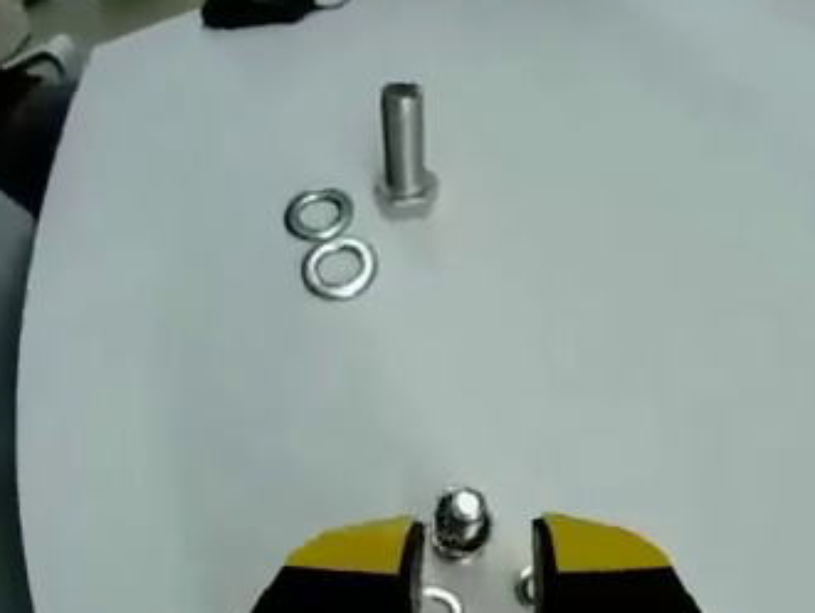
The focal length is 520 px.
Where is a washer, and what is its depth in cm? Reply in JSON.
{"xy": [354, 245], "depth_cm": 25.0}
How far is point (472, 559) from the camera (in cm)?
16.6
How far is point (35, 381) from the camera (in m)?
0.193
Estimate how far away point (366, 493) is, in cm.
18.0
